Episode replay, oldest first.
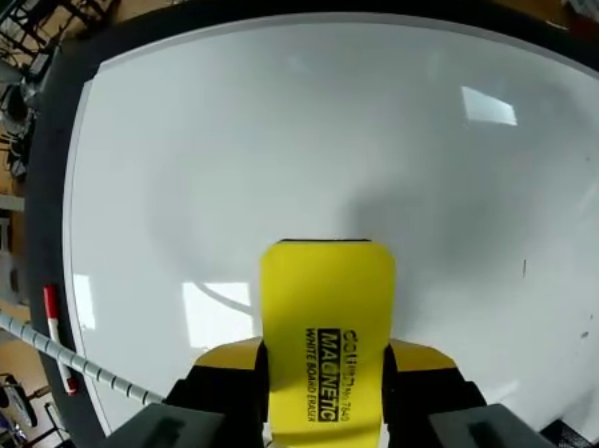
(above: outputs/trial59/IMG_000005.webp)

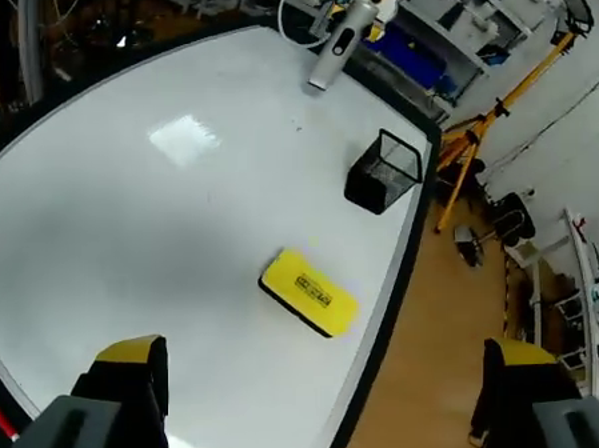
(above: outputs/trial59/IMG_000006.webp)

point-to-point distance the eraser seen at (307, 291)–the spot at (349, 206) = 6.7 inches.
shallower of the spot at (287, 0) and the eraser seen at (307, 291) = The eraser seen at (307, 291).
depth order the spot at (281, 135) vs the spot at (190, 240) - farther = The spot at (281, 135).
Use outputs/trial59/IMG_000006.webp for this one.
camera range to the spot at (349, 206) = 16.7 inches.
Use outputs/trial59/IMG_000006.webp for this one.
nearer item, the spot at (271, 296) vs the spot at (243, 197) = The spot at (271, 296).
